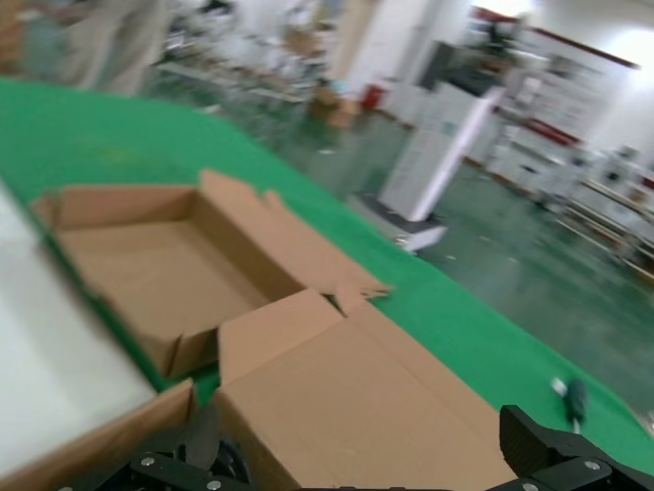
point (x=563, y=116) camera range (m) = 5.60
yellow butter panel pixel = yellow butter panel not found
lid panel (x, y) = (x=347, y=399)
